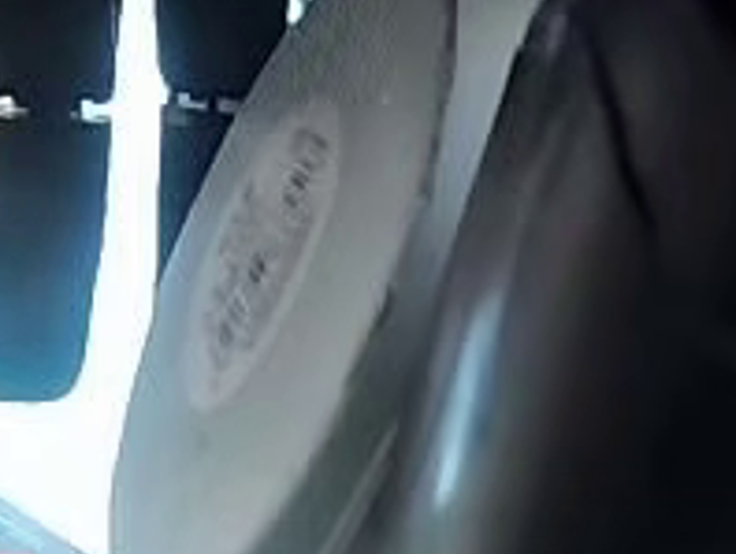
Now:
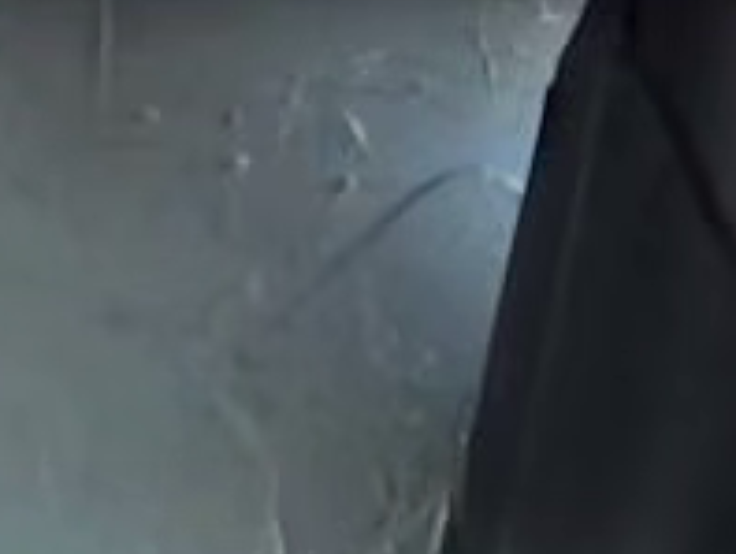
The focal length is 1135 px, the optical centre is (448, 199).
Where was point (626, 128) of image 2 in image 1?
on the gripper
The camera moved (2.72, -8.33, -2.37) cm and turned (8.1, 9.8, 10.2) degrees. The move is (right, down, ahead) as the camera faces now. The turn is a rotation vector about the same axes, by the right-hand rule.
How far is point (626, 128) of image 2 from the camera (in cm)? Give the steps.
In image 1: it moves with the camera, so can't triangulate
Depth ≈ 5.6 cm
